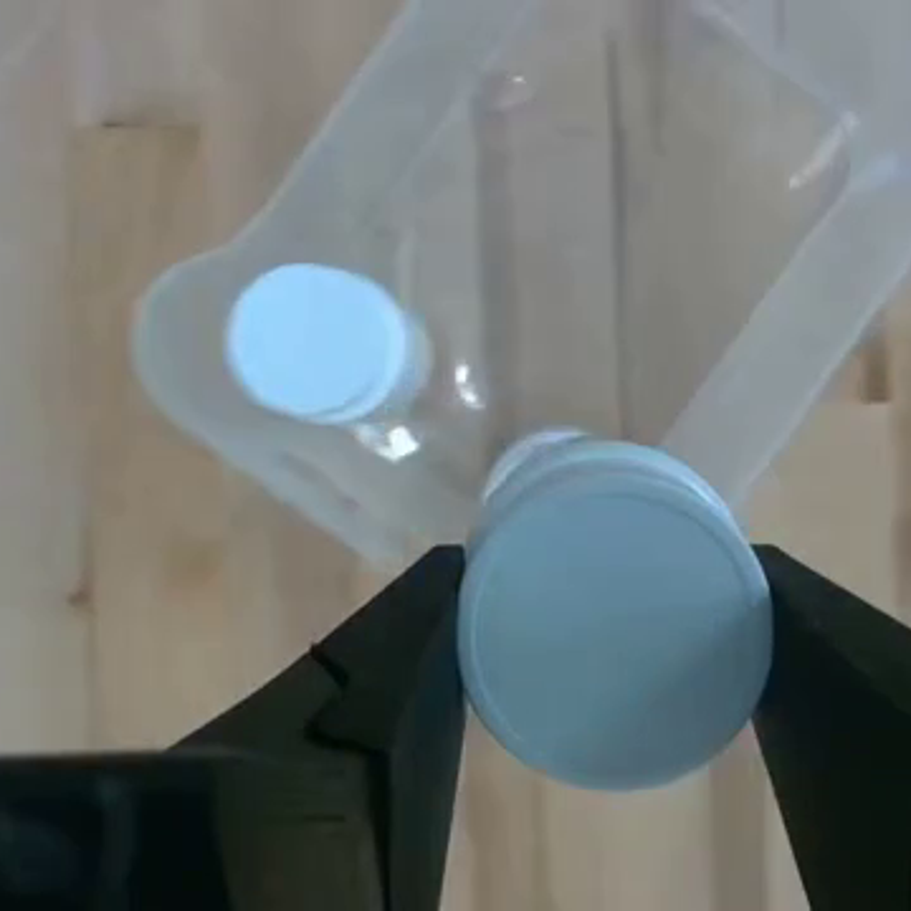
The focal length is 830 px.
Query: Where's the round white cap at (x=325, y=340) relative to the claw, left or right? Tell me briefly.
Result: Easy: left.
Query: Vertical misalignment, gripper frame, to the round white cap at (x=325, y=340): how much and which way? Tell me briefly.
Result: It's 14 millimetres up.
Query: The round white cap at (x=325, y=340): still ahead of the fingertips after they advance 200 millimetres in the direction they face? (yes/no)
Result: no
